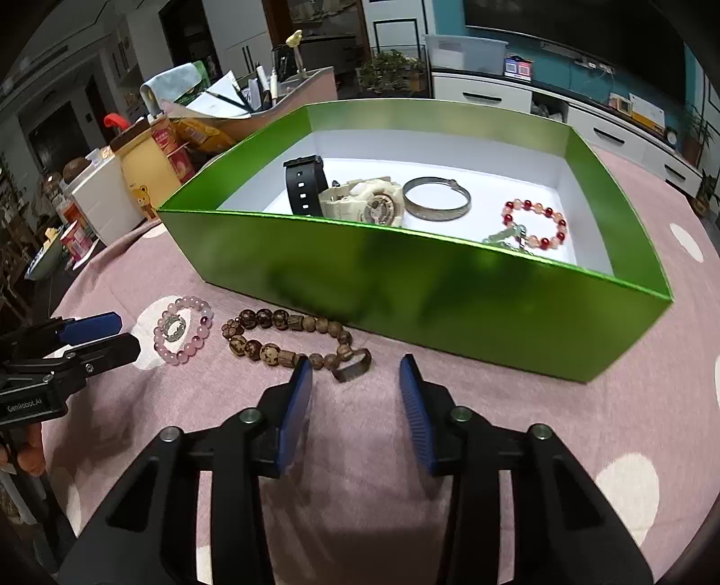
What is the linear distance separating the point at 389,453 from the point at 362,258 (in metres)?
0.087

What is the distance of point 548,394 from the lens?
0.110 meters

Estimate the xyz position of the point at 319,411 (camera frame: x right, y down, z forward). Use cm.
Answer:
(-1.8, 5.9, 12.7)

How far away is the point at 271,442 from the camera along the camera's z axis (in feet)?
0.212

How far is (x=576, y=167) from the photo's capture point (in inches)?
6.13

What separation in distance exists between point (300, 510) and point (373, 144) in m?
0.312

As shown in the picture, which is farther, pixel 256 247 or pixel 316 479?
pixel 256 247

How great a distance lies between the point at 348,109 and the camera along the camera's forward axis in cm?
24.2

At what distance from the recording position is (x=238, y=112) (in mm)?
325

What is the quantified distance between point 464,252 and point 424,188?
172mm

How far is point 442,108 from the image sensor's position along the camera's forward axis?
20.7 cm

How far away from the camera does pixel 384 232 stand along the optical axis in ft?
0.293

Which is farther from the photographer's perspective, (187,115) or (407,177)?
(187,115)

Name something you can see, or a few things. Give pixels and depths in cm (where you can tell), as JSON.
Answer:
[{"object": "beige watch", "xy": [373, 200], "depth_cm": 16.8}, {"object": "metal bangle", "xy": [436, 198]}, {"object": "black watch", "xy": [306, 184], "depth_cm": 15.3}, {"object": "red bead bracelet", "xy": [537, 224]}]

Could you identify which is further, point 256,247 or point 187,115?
point 187,115

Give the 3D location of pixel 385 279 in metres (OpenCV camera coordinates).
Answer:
(0.012, -0.005, 0.108)

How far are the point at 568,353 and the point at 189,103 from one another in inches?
28.04

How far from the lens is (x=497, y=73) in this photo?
3.522 feet
